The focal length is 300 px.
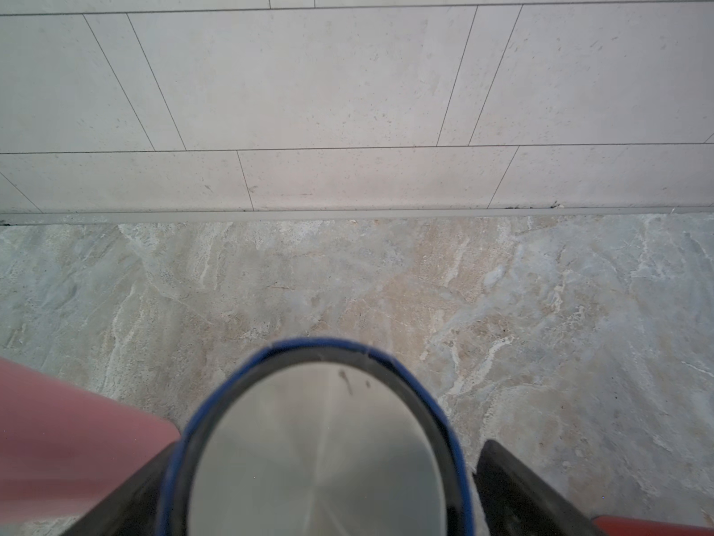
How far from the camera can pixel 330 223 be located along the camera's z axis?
0.384m

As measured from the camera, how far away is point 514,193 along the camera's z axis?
0.414 m

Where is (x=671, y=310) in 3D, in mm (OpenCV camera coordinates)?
(331, 43, 343)

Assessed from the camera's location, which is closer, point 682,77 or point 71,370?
point 71,370

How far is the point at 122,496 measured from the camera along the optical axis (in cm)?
6.4

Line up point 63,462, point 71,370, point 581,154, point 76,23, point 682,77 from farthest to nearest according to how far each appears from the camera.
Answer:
point 581,154, point 682,77, point 71,370, point 76,23, point 63,462

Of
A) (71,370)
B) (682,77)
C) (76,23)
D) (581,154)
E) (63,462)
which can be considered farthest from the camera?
(581,154)

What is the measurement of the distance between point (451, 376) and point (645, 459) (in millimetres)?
163

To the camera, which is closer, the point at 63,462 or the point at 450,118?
the point at 63,462

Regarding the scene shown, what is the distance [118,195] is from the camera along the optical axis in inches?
14.95

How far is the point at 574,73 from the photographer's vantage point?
0.305 meters

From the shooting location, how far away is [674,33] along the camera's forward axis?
0.934 feet

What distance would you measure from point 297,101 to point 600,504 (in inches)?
16.68

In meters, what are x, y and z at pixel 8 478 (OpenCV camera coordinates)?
(-0.143, 0.081, 0.108)

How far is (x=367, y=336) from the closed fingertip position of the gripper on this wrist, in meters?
0.214

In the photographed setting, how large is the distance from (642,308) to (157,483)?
0.445 meters

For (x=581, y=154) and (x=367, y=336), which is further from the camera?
(x=581, y=154)

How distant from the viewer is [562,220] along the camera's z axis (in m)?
0.404

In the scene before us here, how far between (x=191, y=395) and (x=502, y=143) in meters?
0.411

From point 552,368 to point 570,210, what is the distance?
0.212 m

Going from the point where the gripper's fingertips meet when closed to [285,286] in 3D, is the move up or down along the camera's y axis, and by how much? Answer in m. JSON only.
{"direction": "up", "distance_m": 0.034}

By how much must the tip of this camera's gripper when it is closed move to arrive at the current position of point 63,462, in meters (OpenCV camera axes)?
(-0.137, 0.034, 0.039)

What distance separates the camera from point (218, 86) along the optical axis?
292 mm

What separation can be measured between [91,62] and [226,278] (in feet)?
0.735

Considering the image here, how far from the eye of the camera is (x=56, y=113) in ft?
0.975

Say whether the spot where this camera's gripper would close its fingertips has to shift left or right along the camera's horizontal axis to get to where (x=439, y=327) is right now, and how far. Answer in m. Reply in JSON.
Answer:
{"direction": "right", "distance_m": 0.091}

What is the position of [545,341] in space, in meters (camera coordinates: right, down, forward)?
(0.189, 0.071, 0.316)
